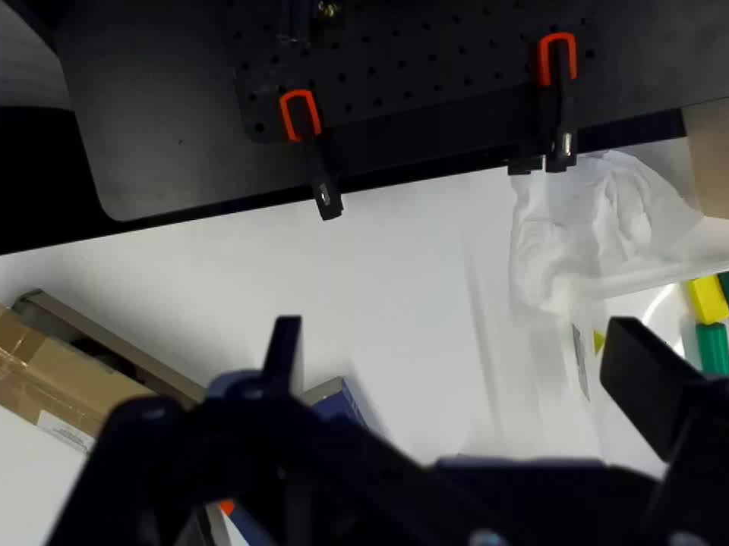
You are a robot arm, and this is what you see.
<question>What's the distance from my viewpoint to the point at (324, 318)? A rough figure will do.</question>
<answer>The distance between the camera and the point at (324, 318) comes out to 663 mm.</answer>
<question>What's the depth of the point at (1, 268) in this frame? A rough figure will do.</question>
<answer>The point at (1, 268) lies at roughly 633 mm from the camera.</answer>
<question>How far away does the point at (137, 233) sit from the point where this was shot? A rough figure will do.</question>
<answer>In camera coordinates, the point at (137, 233) has a depth of 635 mm.</answer>
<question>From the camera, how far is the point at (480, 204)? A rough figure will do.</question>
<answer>The image puts the point at (480, 204) at a depth of 646 mm.</answer>
